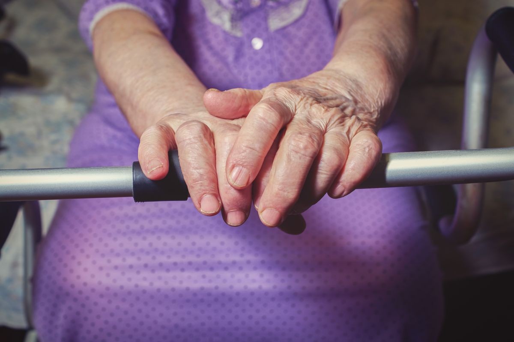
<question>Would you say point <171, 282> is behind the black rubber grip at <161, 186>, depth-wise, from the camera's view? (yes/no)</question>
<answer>Yes</answer>
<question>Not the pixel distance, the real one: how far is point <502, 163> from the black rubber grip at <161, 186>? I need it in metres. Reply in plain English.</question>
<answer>They're about 0.248 meters apart.</answer>
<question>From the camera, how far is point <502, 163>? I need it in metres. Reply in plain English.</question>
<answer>0.442 meters, roughly.</answer>
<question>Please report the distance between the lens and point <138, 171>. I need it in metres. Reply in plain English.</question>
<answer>Looks like 0.435 meters.</answer>
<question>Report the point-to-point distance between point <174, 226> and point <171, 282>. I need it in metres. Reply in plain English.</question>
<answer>0.059 meters</answer>
